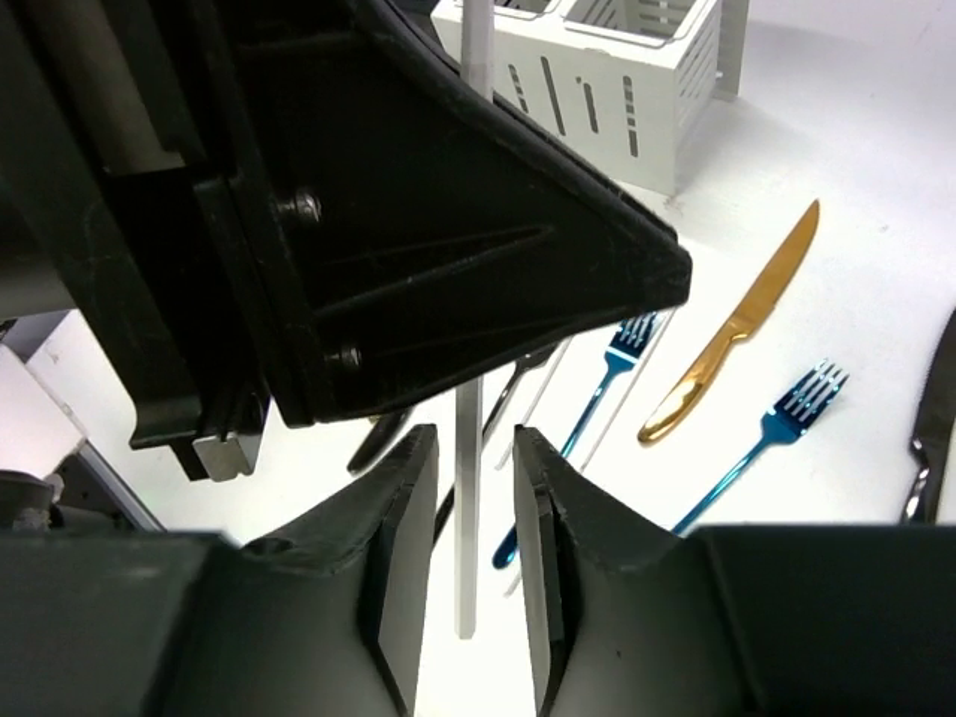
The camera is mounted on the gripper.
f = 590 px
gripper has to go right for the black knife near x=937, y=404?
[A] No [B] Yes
B
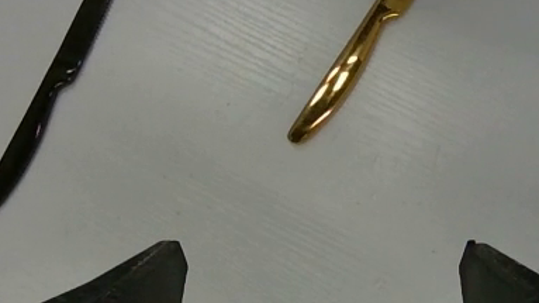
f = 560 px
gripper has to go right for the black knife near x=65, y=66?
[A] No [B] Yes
A
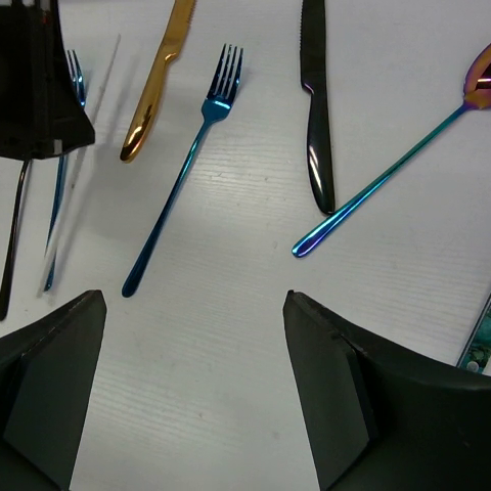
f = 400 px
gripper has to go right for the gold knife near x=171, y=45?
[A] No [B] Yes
A
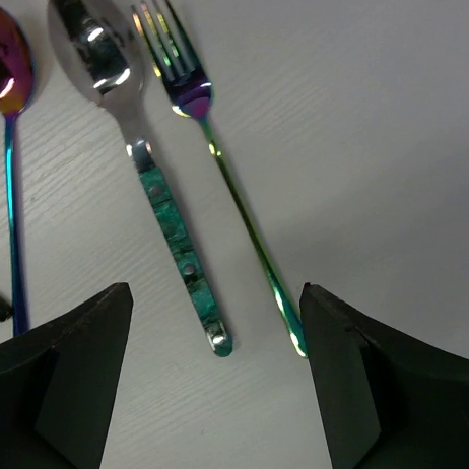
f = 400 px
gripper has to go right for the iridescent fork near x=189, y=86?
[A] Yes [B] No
B
